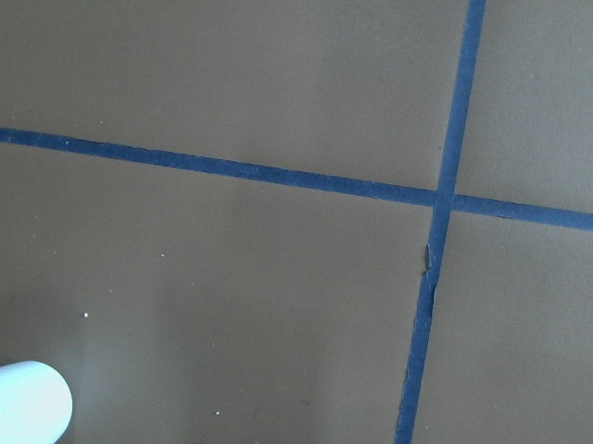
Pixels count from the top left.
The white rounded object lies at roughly 9.9 inches from the camera.
